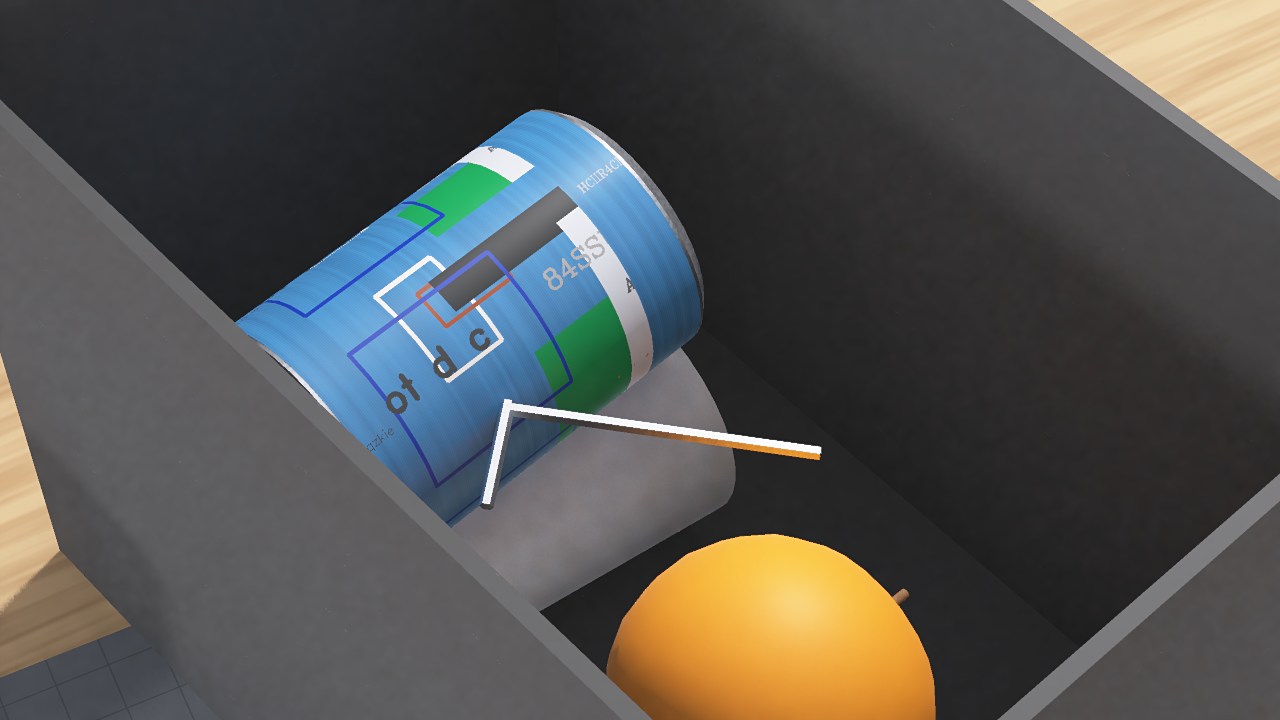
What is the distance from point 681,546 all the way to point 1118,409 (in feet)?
0.521

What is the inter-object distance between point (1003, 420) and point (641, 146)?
0.480 feet

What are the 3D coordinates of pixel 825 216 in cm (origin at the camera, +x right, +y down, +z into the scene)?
(5.2, -4.0, 76.3)

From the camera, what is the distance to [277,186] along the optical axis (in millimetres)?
771

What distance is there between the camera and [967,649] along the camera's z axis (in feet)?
2.592

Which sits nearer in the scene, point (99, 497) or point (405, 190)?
point (99, 497)

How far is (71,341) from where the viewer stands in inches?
26.61

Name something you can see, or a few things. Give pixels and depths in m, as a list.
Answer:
- hex key (620, 425): 0.668 m

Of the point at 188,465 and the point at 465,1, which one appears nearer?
the point at 188,465

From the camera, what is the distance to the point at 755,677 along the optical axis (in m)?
0.614

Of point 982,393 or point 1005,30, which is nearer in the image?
point 1005,30

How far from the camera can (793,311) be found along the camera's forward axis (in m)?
0.809

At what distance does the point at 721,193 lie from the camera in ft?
2.630

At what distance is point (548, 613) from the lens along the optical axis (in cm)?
79.7

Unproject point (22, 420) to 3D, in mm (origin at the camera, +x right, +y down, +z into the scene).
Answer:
(-171, 17, 759)

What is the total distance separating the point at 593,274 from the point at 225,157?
0.404 feet

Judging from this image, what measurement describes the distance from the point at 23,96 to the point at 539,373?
143 millimetres

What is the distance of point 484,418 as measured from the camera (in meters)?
0.672
